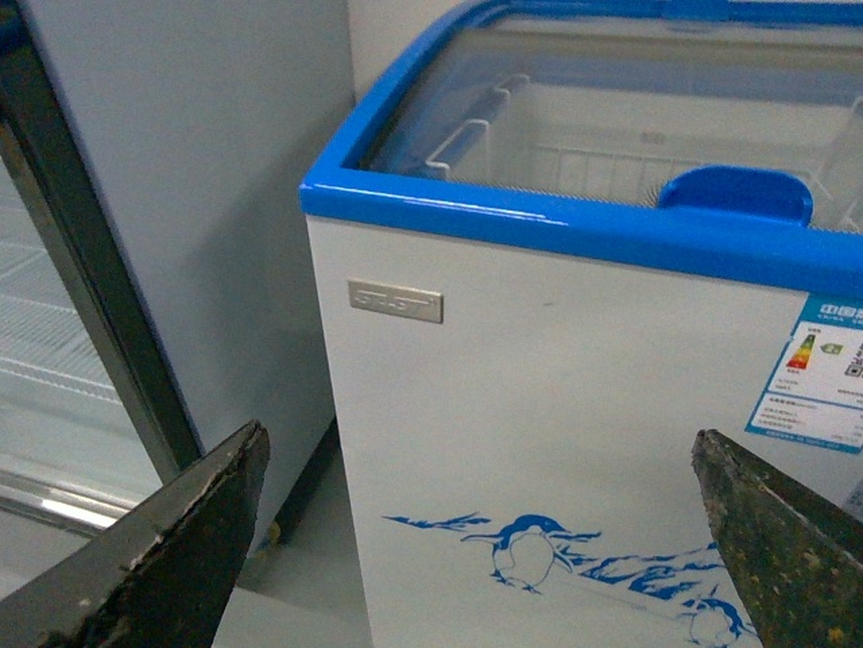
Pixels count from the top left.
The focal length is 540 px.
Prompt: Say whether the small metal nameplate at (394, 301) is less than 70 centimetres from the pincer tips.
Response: yep

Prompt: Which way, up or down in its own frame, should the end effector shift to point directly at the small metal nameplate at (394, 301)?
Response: down

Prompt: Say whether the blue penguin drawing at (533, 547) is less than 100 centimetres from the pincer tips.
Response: yep

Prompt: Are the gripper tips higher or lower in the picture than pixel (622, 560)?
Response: higher

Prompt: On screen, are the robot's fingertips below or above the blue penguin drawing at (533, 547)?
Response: above

